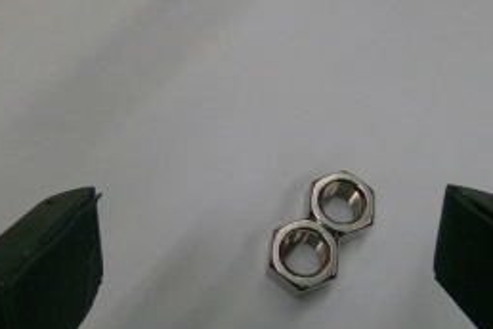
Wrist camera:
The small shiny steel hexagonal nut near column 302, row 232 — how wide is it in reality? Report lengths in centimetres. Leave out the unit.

2.0

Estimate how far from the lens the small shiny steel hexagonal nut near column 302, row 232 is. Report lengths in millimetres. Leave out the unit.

134

